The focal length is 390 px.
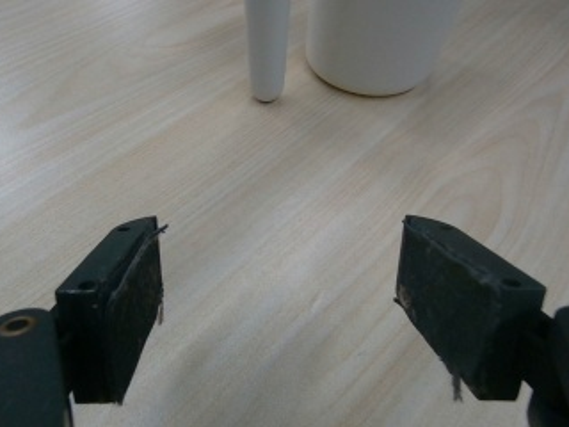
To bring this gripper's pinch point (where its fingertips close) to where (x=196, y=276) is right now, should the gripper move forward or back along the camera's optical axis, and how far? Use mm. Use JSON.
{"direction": "forward", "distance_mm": 26}

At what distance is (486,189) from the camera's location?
174mm

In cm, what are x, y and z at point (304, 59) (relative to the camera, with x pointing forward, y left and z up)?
(22.7, -1.2, 9.0)

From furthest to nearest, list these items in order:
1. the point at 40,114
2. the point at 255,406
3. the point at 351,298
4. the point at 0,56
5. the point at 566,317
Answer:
1. the point at 0,56
2. the point at 40,114
3. the point at 351,298
4. the point at 255,406
5. the point at 566,317

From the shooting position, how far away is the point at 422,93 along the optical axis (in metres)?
0.213

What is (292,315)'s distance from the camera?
5.23 inches

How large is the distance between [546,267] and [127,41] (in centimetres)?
24.5

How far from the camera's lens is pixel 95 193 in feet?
0.520

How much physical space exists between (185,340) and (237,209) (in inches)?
2.25

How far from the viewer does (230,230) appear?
0.500 ft

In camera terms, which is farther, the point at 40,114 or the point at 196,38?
the point at 196,38

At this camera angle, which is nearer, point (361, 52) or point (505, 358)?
point (505, 358)

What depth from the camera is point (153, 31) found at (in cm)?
23.8

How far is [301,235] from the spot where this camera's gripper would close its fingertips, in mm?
41

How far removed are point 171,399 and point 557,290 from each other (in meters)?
0.138

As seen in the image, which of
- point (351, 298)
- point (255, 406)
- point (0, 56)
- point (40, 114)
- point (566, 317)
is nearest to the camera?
point (566, 317)

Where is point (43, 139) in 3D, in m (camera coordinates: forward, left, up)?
(0.175, 0.116, 0.036)

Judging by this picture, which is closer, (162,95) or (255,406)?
(255,406)

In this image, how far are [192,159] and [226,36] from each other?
0.356 feet

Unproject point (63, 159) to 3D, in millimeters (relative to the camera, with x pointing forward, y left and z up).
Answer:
(168, 102, 25)

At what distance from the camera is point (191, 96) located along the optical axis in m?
0.201

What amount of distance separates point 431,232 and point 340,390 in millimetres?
60

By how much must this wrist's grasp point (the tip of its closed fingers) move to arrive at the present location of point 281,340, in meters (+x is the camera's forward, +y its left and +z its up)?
(0.014, 0.001, -0.035)

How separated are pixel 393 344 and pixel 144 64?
194 mm

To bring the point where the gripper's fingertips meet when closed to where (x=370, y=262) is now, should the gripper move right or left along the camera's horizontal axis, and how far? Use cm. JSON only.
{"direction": "right", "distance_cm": 3.2}

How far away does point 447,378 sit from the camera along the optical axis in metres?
0.125

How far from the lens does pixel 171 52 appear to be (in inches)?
8.86
